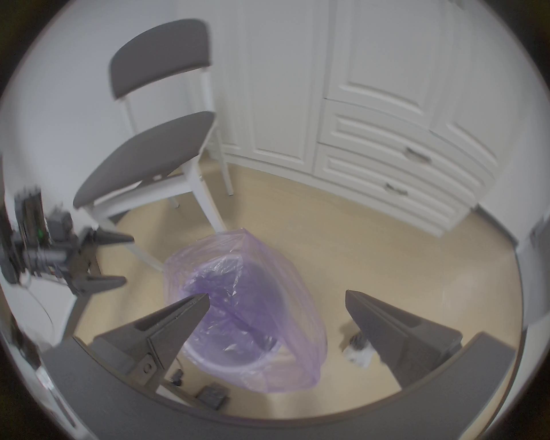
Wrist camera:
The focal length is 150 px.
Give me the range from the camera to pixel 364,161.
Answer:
around 0.537 m
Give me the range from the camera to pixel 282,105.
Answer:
around 0.532 m
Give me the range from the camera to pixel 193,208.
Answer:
around 0.735 m
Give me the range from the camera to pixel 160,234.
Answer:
around 0.638 m
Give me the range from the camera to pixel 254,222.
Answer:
around 0.667 m
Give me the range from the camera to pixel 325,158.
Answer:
around 0.626 m
